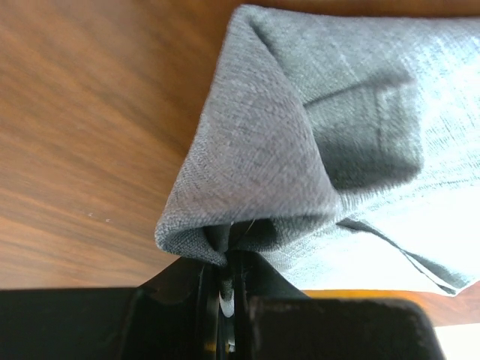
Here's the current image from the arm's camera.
[INFO] side shift to align with the cloth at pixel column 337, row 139 (inches): right 1.7
